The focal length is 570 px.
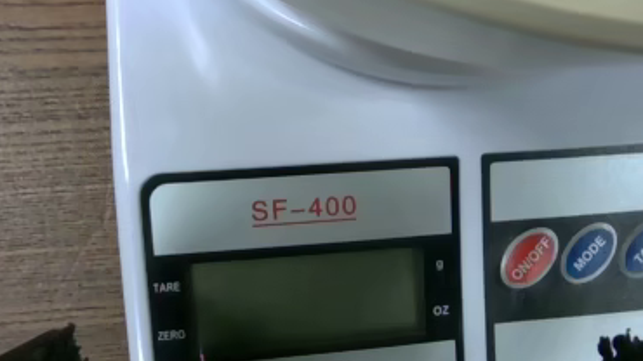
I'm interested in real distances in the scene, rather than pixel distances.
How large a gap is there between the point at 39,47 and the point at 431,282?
4.34 inches

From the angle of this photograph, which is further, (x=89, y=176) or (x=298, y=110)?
(x=89, y=176)

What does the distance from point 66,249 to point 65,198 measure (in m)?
0.01

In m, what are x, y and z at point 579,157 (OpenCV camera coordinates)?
(0.058, -0.005, 0.124)

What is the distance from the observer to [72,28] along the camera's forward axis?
142mm

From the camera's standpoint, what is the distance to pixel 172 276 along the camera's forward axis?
4.78 inches

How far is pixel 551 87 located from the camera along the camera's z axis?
122mm

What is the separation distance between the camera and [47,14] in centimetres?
14.2

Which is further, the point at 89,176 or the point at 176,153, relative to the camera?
the point at 89,176

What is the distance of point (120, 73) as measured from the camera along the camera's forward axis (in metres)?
0.12

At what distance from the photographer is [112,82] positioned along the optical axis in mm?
122

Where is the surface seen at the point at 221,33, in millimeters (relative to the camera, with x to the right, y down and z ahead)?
(-21, -31, 120)

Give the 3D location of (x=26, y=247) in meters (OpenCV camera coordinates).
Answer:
(-0.071, 0.016, 0.140)

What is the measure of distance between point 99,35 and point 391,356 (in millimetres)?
105

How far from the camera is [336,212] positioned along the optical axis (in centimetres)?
12.2

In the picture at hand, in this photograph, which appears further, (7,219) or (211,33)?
(7,219)

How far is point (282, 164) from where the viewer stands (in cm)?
12.0

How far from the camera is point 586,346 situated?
0.13 m

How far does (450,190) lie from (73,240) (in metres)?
0.09

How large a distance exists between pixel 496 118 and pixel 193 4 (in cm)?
7.0
